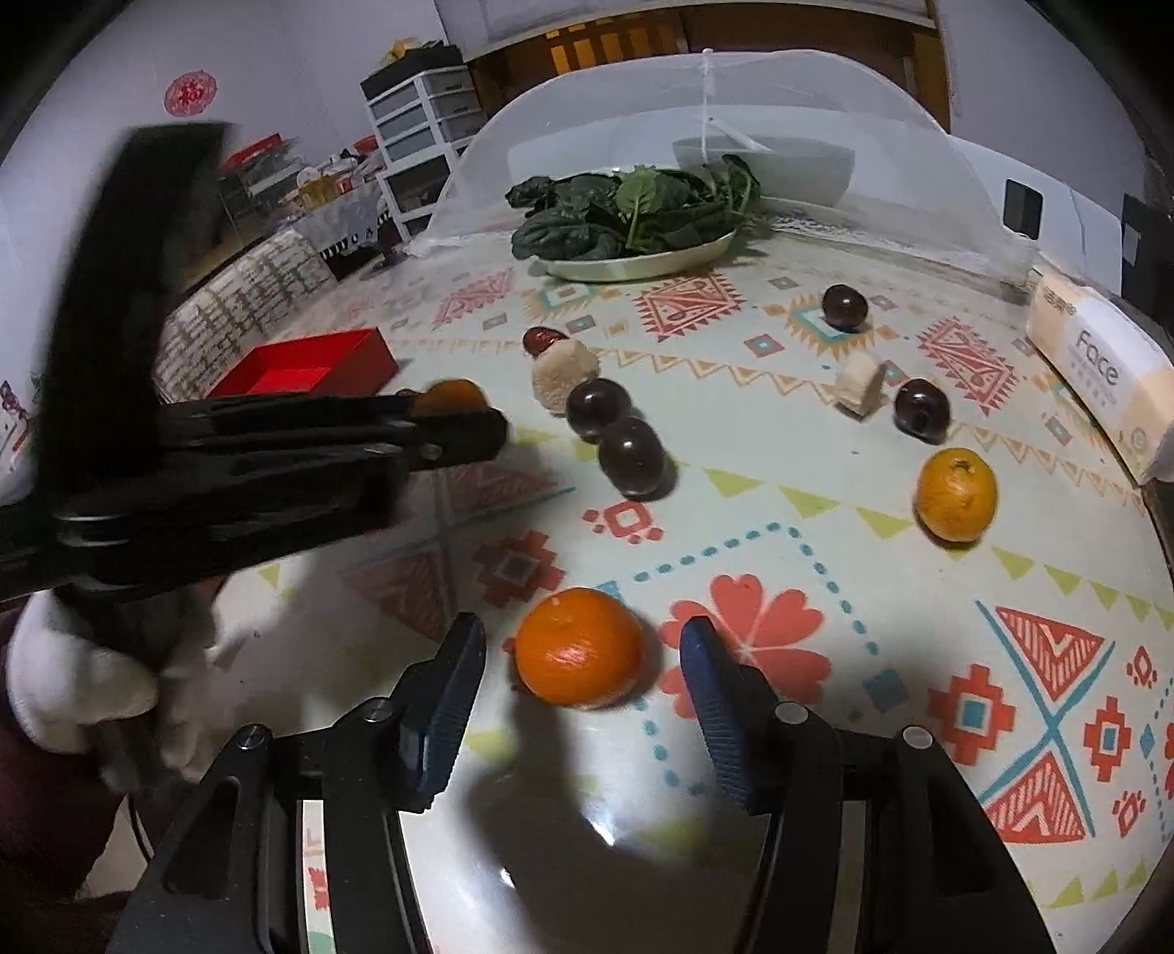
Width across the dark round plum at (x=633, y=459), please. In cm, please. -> 2.3 cm
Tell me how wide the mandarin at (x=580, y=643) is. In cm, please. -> 3.4 cm
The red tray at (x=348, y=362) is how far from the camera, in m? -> 0.249 m
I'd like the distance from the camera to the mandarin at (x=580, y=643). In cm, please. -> 10.9 cm
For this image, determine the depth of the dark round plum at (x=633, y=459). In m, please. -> 0.155 m
